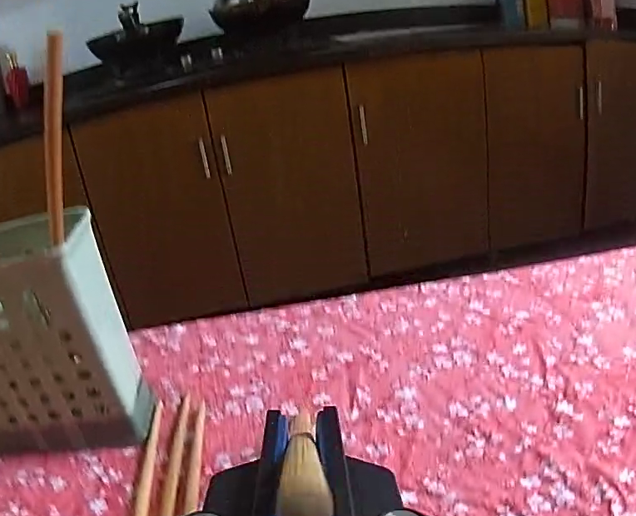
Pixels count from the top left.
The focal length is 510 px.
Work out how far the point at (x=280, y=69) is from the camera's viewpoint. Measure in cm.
131 centimeters
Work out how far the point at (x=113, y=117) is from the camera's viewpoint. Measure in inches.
50 inches
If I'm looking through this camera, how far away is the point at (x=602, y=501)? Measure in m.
0.22 meters
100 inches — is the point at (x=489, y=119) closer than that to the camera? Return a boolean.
True
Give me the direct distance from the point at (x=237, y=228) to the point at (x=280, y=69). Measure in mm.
469 millimeters
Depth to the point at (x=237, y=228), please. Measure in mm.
1472 millimeters
